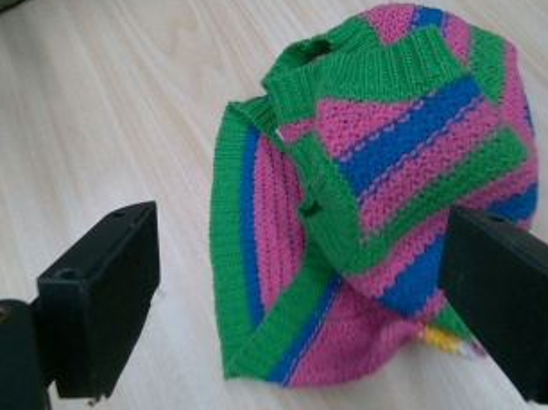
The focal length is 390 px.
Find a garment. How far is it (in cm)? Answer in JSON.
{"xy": [384, 176], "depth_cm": 13.8}
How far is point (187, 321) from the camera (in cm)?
19.4
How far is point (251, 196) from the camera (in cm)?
20.8
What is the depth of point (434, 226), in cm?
15.5
